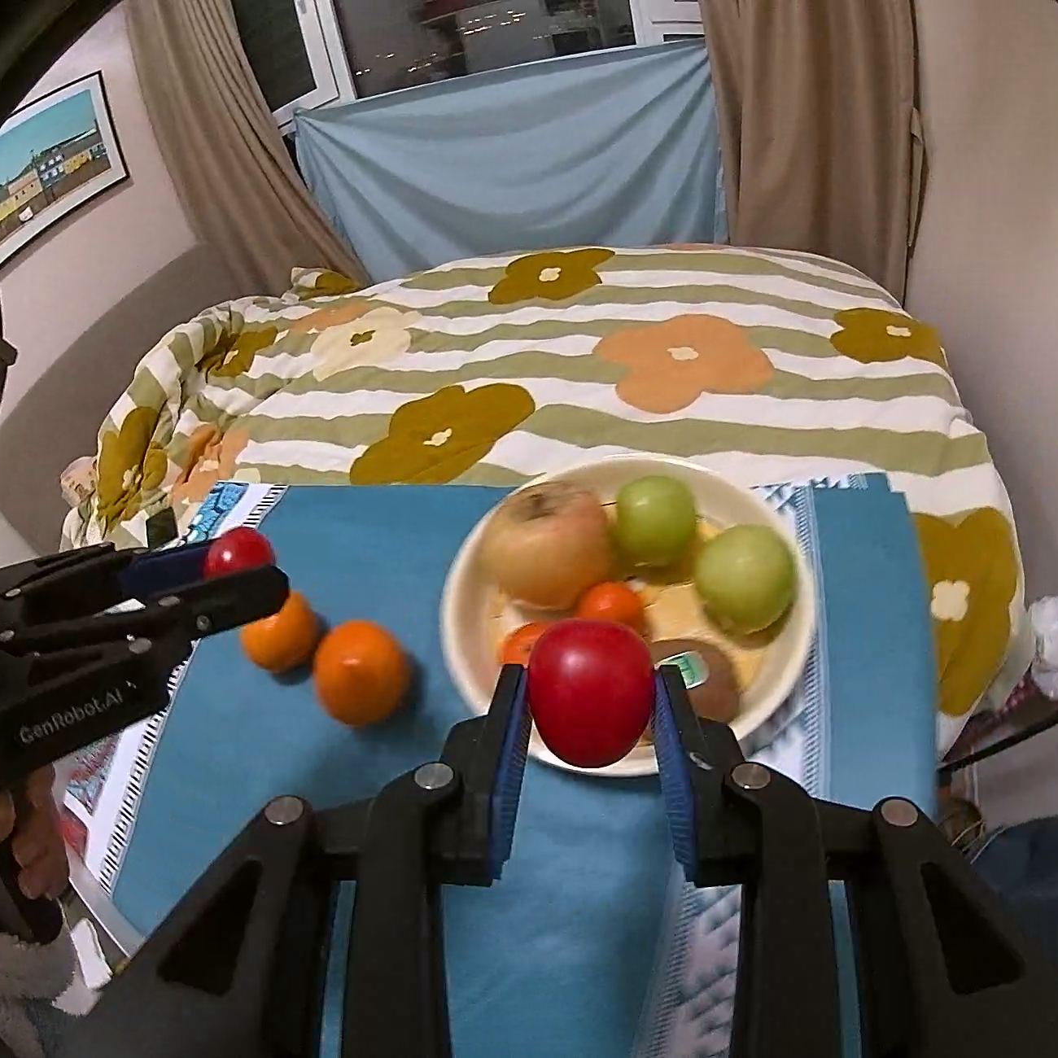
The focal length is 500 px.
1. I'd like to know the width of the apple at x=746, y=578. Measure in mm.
52
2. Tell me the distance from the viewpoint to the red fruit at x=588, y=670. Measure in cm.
10.7
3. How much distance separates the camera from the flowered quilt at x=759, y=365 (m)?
0.725
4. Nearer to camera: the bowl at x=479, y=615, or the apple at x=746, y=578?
apple
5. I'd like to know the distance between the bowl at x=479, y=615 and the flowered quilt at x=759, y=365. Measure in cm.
65.2
